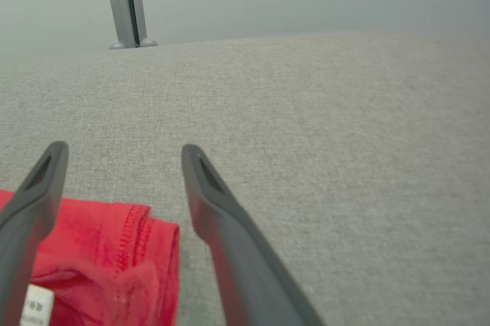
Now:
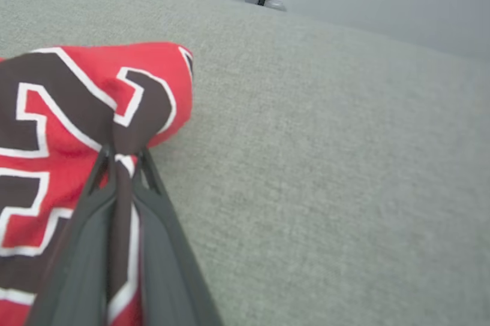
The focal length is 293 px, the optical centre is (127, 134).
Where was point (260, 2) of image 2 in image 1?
[136, 43]
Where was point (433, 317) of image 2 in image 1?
[172, 209]
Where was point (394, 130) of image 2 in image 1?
[167, 105]
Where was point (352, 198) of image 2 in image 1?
[127, 155]
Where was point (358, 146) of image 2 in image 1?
[138, 123]
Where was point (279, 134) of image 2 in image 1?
[85, 132]
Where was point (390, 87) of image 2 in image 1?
[174, 77]
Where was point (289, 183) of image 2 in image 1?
[85, 160]
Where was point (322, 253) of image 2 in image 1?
[100, 195]
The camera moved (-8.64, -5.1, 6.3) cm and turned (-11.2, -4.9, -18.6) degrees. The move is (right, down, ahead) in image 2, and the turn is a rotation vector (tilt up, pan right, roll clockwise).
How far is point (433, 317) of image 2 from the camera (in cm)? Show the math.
Same point in image 1: (172, 209)
Lens distortion: too large to triangulate
Depth ≈ 10.1 cm
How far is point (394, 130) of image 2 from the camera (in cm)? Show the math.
Same point in image 1: (167, 105)
Lens distortion: too large to triangulate
Depth ≈ 16.0 cm
